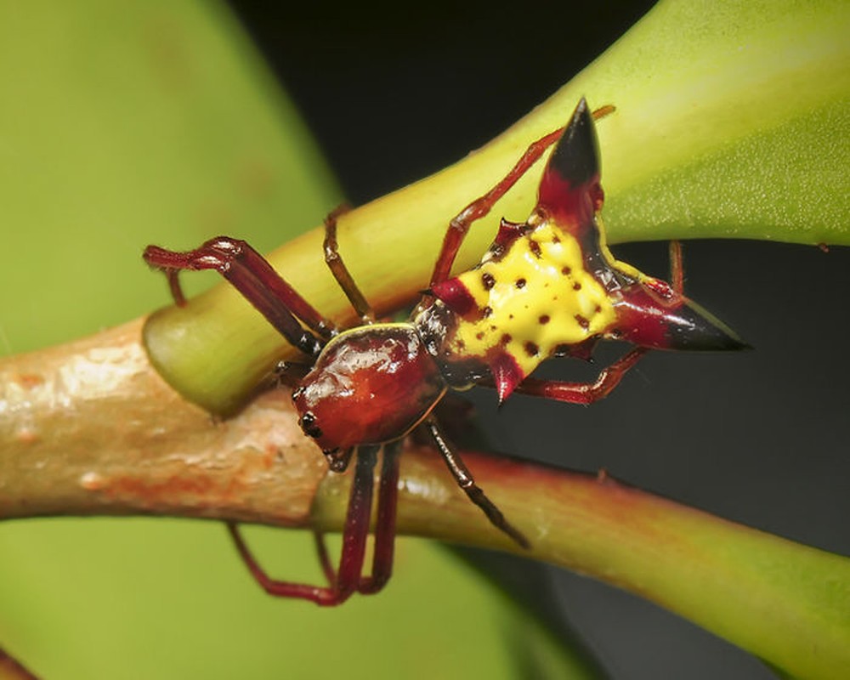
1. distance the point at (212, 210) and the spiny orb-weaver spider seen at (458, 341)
1.0 cm
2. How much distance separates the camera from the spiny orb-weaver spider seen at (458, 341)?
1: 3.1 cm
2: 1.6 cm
1
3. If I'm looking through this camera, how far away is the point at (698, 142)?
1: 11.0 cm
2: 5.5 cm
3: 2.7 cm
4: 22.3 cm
3
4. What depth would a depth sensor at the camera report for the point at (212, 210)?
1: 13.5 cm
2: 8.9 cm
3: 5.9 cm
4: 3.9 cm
4
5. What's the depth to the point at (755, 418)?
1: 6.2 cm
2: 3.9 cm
2
